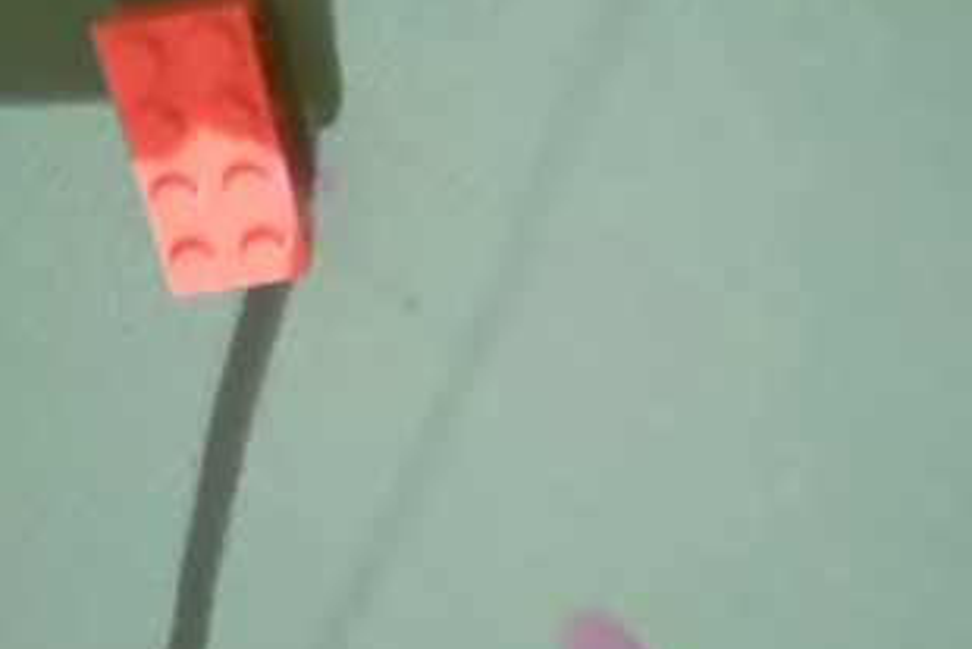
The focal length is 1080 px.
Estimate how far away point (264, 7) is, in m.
0.119
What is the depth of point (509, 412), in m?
0.143
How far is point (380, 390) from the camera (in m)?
0.140
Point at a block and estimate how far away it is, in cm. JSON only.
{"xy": [189, 73], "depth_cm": 11.1}
